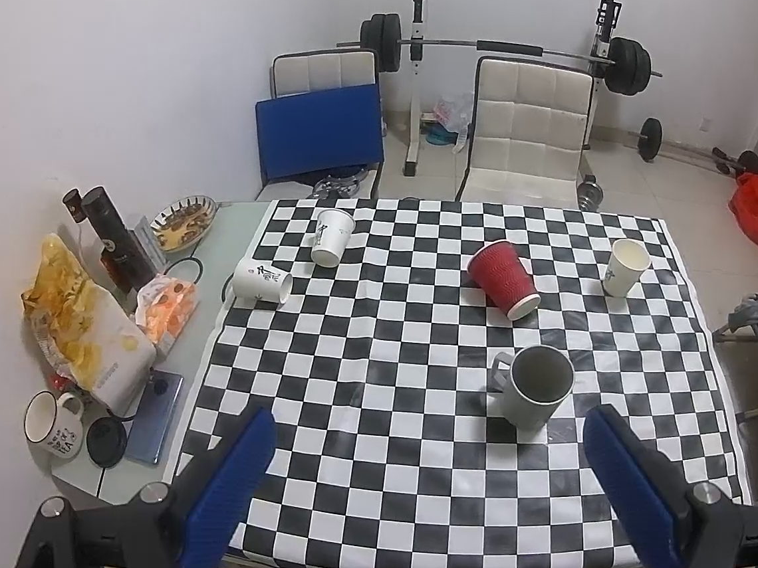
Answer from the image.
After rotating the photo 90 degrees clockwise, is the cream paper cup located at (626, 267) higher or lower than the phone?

lower

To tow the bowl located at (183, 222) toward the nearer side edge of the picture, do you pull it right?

no

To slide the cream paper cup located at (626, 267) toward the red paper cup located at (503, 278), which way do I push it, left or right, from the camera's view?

left

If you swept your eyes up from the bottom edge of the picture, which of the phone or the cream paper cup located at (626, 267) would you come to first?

the phone

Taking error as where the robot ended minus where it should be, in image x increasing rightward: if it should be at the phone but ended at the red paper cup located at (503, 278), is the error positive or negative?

positive

